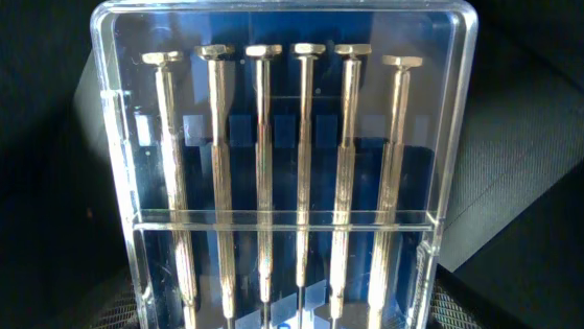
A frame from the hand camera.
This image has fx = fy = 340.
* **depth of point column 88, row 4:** 12.4 cm
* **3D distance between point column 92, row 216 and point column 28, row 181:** 3.3 cm
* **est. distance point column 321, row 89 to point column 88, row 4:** 10.7 cm
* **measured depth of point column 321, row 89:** 7.6 cm
